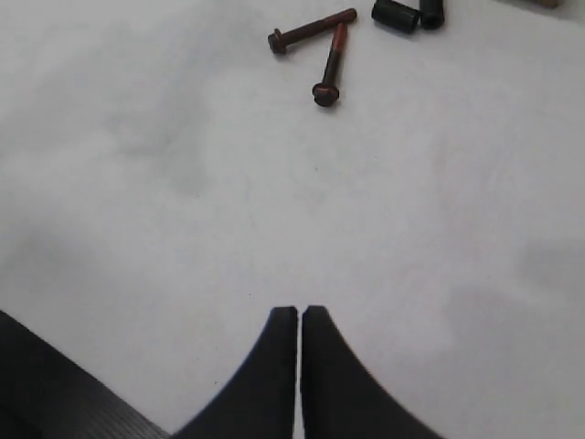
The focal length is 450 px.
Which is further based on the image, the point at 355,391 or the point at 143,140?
the point at 143,140

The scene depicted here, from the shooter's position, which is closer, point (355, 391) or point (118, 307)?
point (355, 391)

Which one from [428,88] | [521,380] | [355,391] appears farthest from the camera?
[428,88]

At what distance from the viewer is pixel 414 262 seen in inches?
10.84

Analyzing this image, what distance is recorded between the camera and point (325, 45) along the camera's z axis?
0.34 m

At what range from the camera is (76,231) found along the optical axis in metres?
0.31

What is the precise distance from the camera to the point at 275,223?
0.966 ft

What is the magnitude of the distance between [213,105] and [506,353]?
249 mm

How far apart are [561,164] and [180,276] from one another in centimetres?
25.5

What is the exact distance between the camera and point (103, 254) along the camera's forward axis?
11.83 inches

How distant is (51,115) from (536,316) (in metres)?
0.36

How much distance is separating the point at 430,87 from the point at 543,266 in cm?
13.8

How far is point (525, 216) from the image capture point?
10.94 inches

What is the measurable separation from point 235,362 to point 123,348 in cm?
7.1

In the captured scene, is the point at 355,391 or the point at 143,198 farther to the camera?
the point at 143,198

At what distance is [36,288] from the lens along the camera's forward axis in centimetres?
29.6

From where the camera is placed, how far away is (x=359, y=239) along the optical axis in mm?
284

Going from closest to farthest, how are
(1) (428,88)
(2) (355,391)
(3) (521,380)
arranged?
(2) (355,391)
(3) (521,380)
(1) (428,88)

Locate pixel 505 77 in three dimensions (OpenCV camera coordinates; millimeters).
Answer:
(144, -85, 310)

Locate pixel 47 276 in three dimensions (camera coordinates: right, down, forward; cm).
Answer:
(-16.5, 5.1, 29.9)

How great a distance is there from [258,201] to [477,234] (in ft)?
0.46

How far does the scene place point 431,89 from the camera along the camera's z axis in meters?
0.31

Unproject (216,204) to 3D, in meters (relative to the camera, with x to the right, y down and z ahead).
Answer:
(-0.055, 0.003, 0.303)
